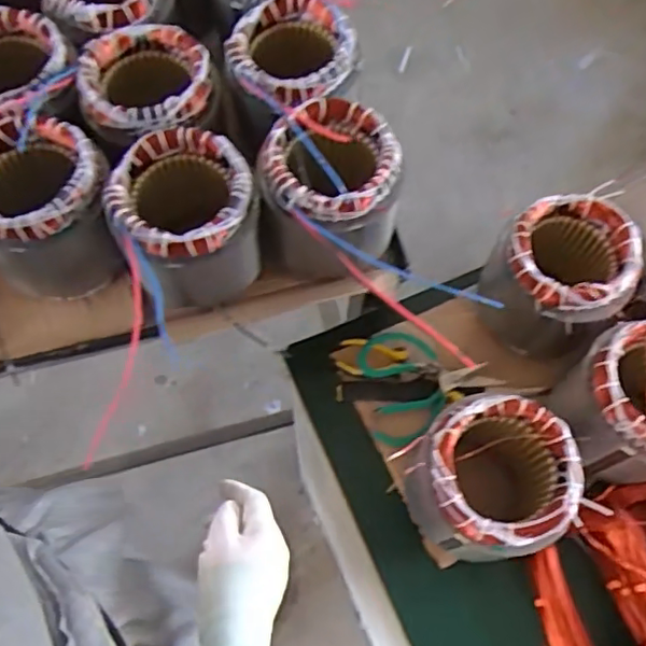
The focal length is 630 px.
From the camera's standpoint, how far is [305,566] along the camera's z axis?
4.648 feet

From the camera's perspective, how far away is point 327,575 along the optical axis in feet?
4.58

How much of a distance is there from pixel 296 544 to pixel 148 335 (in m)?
0.85

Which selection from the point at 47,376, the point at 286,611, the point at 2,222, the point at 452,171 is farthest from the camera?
the point at 452,171

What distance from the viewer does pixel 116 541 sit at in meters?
0.53

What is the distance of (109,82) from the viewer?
30.23 inches

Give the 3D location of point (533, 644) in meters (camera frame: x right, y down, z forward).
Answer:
(0.227, 0.347, 0.684)

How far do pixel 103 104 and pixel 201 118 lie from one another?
109mm

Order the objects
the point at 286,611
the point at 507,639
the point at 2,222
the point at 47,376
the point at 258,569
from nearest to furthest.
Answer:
the point at 258,569 < the point at 2,222 < the point at 507,639 < the point at 286,611 < the point at 47,376

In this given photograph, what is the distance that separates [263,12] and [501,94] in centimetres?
131.9

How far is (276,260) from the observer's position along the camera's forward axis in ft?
2.47

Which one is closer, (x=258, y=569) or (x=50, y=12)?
(x=258, y=569)

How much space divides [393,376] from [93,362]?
0.99 metres

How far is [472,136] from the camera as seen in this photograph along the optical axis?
73.28 inches

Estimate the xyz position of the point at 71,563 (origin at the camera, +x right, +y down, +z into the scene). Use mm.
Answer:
(-194, 186, 488)

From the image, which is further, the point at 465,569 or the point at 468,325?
the point at 468,325

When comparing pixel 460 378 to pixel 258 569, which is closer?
pixel 258 569

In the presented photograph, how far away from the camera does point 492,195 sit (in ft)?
6.11

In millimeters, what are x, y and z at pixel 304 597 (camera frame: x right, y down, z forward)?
(-41, 596, 1376)

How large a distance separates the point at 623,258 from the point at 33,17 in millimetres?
727

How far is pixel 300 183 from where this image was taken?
2.066 feet

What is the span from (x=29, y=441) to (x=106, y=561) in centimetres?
118.0

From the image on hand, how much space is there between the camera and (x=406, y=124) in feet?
6.11
